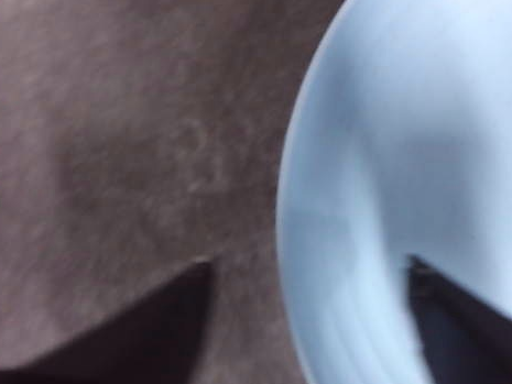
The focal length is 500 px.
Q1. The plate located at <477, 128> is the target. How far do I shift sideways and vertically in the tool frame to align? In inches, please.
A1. 2.0 right / 1.2 up

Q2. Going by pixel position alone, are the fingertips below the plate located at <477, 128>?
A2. yes

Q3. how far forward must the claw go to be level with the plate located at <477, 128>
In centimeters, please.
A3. 3.5

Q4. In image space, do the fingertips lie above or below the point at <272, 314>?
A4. above

